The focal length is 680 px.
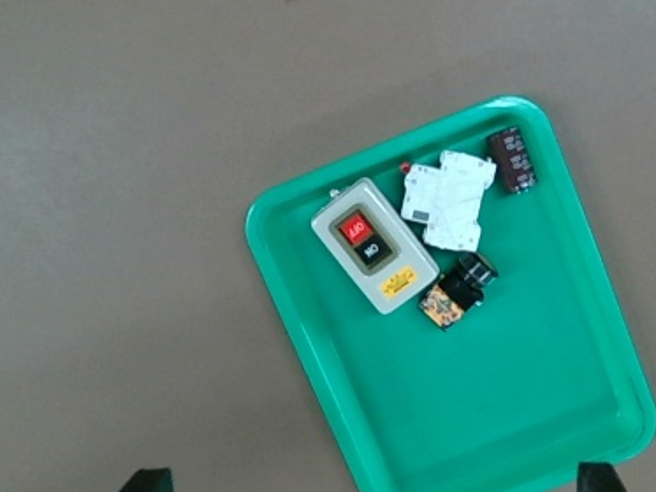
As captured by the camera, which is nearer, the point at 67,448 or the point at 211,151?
the point at 211,151

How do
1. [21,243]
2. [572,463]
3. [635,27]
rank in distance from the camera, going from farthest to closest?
[21,243], [572,463], [635,27]

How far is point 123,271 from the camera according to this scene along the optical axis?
0.614 meters

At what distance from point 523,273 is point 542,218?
0.050m

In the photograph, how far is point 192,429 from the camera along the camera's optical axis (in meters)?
0.634

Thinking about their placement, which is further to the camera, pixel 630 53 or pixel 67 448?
pixel 67 448

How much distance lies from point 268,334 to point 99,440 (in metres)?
0.182

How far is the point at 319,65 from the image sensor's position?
0.563 m

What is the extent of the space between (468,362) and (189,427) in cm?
25.6

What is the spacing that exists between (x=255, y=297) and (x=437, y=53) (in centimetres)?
25.8

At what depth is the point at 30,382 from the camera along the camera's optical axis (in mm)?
642

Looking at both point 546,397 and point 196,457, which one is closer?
point 546,397

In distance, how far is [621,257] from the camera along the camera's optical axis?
1.843 feet

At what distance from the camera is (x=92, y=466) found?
2.135 ft

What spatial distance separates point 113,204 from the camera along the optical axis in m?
0.604

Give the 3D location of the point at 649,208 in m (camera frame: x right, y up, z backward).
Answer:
(0.275, 0.032, -0.552)

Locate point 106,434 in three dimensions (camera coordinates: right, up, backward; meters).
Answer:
(-0.194, -0.168, -0.644)

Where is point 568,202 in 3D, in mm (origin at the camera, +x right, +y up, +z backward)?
(195, 35, -532)

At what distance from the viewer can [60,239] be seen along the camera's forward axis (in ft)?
2.017

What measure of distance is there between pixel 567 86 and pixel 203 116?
0.304m

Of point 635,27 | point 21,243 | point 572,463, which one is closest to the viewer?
point 635,27

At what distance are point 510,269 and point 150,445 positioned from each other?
0.357 meters

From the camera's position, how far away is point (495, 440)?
60.2cm
